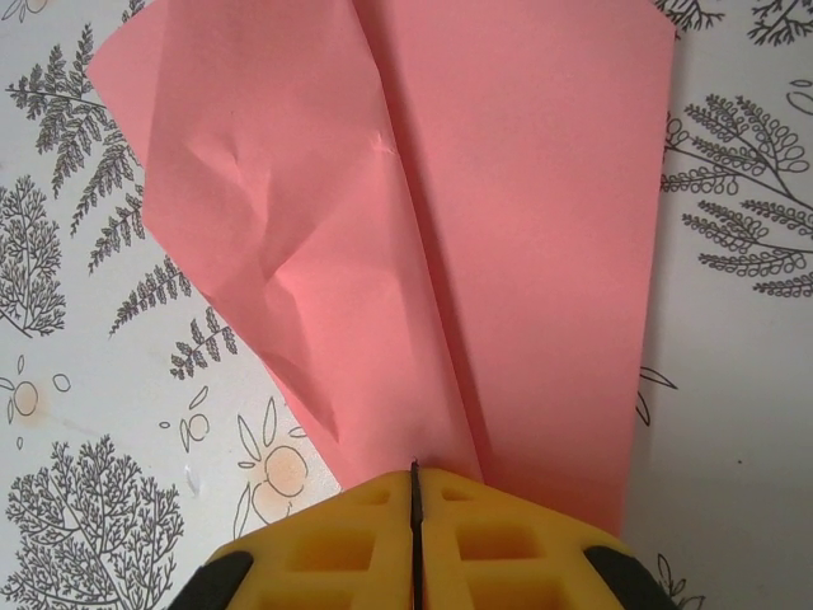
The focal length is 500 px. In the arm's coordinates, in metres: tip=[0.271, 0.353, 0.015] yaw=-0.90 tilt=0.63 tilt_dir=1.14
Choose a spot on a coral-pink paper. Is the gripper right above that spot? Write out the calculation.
Coral-pink paper: at (534, 229)
Where the gripper would land: (420, 490)
Offset right in the picture: about 0.023 m
Offset up in the picture: about 0.048 m
Picture right, in the arm's axes = (cos(yaw), sin(yaw)) = (cos(-0.90), sin(-0.90)) = (0.622, -0.783)
Picture up, in the arm's axes = (-sin(yaw), cos(yaw)) = (0.783, 0.622)
Move = offset right * picture right + offset up * picture up = 0.023 * (0.622, -0.783) + 0.048 * (0.783, 0.622) = (0.052, 0.012) m
New position = tip + move = (0.271, 0.353) + (0.052, 0.012) = (0.323, 0.365) m
Distance to move = sqrt(0.052^2 + 0.012^2) = 0.053 m
Lined up (within 0.02 m)? 0.053 >= 0.02, so no
